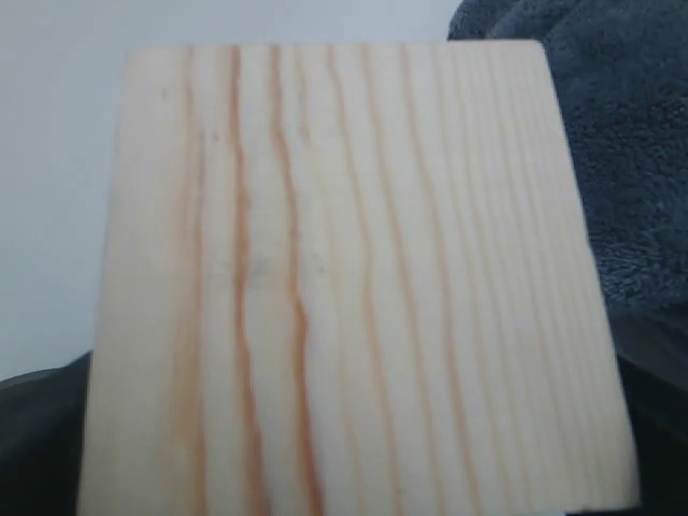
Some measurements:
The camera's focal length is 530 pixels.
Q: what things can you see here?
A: a pale block, a dark fuzzy cloth, a light surface
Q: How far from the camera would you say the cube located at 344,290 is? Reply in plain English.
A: The distance between the lens and the cube located at 344,290 is 7.0 centimeters.
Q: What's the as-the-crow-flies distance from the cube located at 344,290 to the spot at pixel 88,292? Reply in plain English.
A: The distance from the cube located at 344,290 to the spot at pixel 88,292 is 23.0 centimeters.
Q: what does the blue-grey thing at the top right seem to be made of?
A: it looks like a soft, fluffy fabric, a bit like towelling.
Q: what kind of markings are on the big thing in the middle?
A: it has wavy orange-brown stripes running along it.
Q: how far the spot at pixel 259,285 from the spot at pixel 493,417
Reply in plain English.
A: The straight-line distance between the spot at pixel 259,285 and the spot at pixel 493,417 is 3.4 centimeters.
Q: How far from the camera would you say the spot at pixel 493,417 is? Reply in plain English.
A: From the lens, the spot at pixel 493,417 is about 6.6 centimeters away.
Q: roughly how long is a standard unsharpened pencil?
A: it's about 19 cm long, or roughly 7.5 inches.
